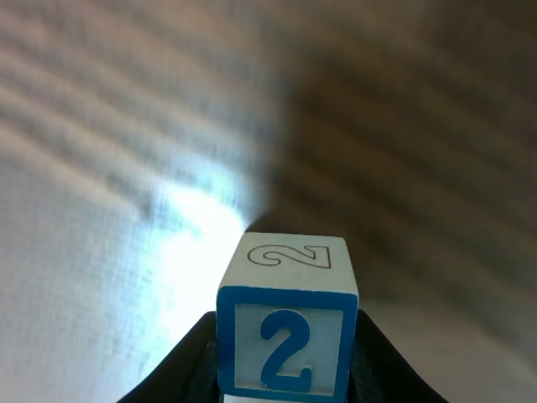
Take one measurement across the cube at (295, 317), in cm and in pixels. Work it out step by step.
Real size ~ 3.0 cm
Opposite edges: (217, 313), (355, 321)
Size in the image = sqrt((355 - 217)**2 + (321 - 313)**2) = 138 px
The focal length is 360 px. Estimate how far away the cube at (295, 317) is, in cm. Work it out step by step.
Depth = focal length * real size / size in the image = 360 * 3.0 / 138 = 7.8 cm
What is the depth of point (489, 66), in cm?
8.7
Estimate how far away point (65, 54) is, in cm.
9.5
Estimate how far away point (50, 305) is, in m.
0.121
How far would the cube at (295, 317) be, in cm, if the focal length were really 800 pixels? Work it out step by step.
Depth = focal length * real size / size in the image = 800 * 3.0 / 138 = 17.4 cm
